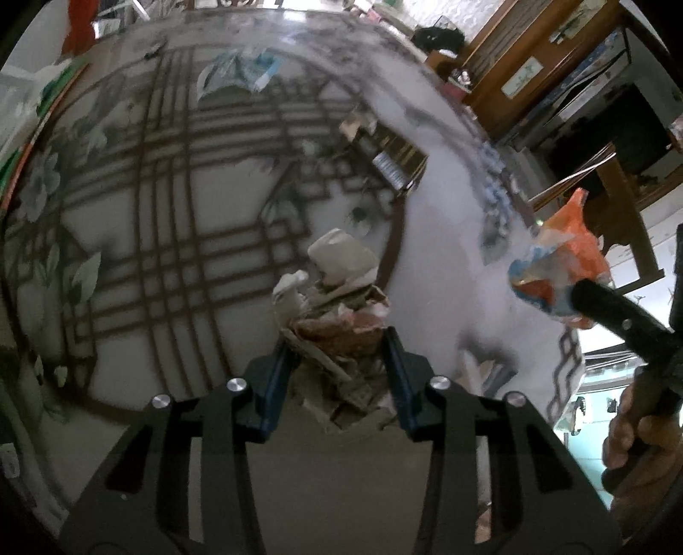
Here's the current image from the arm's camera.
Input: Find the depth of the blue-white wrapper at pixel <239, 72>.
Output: The camera is 0.188 metres from the blue-white wrapper at pixel <239, 72>.
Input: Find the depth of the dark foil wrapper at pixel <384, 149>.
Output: The camera is 0.211 metres from the dark foil wrapper at pixel <384, 149>.
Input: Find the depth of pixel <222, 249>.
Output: The camera is 0.160 metres from pixel <222, 249>.
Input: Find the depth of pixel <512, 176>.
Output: The camera is 0.332 metres from pixel <512, 176>.
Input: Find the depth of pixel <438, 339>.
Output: The camera is 0.189 metres from pixel <438, 339>.
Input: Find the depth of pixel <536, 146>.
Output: The camera is 2.283 metres from pixel <536, 146>.
